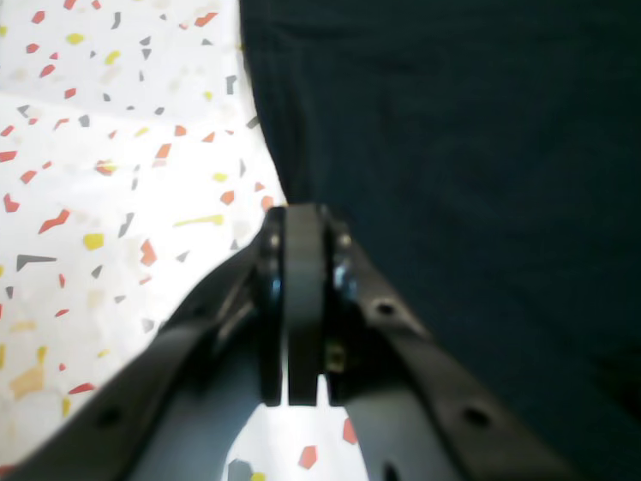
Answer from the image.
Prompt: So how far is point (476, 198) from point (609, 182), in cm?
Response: 7.0

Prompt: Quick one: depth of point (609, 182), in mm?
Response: 256

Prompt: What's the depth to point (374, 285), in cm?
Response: 9.5

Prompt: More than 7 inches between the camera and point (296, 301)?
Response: no

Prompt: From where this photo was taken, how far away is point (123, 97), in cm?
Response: 29.5

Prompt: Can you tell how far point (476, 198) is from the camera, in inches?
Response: 10.2

